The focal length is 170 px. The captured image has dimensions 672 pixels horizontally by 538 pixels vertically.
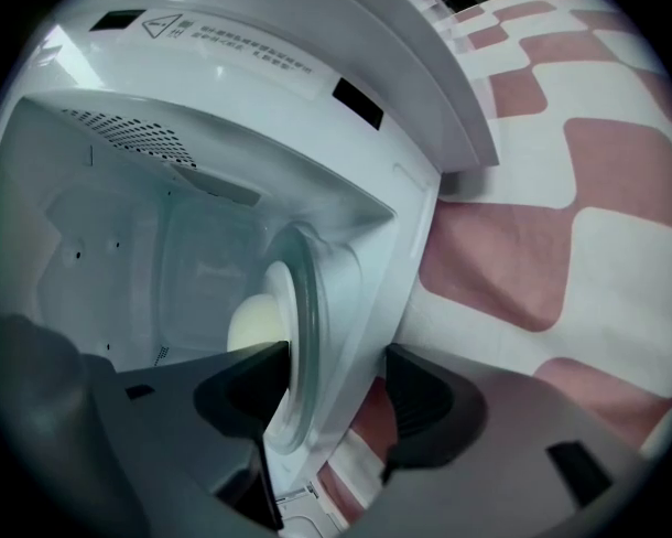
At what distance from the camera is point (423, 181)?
0.07 m

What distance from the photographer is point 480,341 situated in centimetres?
6.6

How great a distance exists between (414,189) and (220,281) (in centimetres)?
29.5

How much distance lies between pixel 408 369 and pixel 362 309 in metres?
0.04

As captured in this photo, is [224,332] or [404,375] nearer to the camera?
[404,375]

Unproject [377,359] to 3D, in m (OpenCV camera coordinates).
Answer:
(0.027, 0.060, 0.100)

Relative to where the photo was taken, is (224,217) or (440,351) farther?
(224,217)

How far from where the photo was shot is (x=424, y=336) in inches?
3.63

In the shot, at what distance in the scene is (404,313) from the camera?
0.11 metres

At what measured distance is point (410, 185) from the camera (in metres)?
0.07

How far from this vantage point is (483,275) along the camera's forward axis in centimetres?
7.1

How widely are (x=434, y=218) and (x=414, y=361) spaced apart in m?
0.09

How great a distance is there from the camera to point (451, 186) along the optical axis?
0.304ft

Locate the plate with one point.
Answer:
(279,283)

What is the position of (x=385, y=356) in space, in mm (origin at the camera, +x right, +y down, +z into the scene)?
(34, 61, 105)

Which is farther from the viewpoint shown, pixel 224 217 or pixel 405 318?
pixel 224 217

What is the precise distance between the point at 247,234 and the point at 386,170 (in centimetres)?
25.3

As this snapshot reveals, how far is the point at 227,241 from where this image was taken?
0.24 metres
